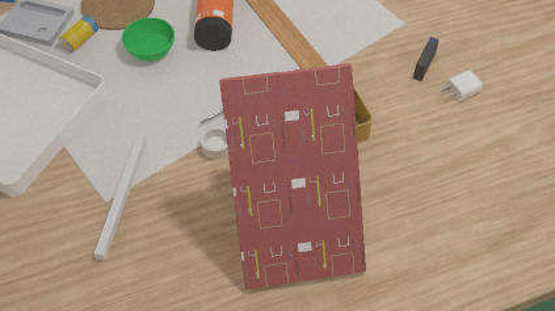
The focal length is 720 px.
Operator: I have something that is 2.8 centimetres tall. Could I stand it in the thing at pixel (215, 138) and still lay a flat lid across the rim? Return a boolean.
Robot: False
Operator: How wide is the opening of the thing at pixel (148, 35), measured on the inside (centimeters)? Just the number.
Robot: 6.7
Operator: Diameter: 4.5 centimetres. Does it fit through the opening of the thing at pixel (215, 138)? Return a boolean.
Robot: False
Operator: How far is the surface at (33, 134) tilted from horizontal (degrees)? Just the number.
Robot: 0
